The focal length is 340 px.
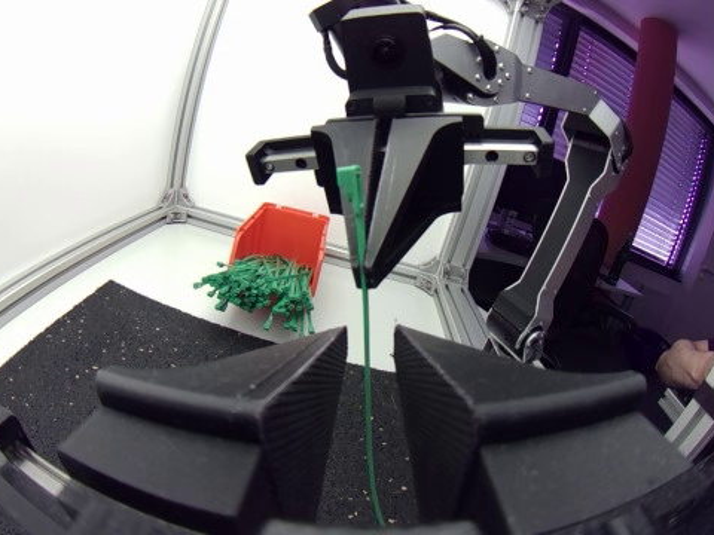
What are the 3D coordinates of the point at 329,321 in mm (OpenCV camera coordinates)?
(-47, 93, 570)

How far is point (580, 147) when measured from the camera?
328 millimetres

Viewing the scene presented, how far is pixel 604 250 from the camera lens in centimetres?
118.9

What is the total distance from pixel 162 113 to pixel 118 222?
26.6cm

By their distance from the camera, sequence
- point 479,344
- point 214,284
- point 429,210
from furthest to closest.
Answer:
point 479,344 → point 214,284 → point 429,210

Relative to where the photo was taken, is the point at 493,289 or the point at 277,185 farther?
the point at 493,289

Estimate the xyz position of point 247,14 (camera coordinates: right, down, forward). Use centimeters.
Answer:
(-27.0, -59.6, 60.6)

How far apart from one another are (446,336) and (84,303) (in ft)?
2.02

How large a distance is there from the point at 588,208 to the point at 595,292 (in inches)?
54.84

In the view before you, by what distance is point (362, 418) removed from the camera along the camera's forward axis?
0.38m

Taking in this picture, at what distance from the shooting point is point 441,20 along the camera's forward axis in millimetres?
190

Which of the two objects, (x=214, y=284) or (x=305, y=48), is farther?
(x=305, y=48)

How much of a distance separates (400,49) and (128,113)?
63.4 centimetres

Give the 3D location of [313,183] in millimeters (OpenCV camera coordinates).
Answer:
(-103, -195, 764)

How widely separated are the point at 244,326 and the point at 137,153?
1.516 ft

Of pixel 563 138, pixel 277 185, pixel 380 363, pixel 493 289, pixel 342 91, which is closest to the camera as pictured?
pixel 380 363

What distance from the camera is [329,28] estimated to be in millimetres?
188

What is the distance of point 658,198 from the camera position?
2143mm

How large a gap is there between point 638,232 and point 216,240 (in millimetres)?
3302

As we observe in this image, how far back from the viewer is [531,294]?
0.38 meters

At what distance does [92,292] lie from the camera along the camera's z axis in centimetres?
42.7

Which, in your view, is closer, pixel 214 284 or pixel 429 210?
pixel 429 210

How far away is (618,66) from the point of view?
1810 mm
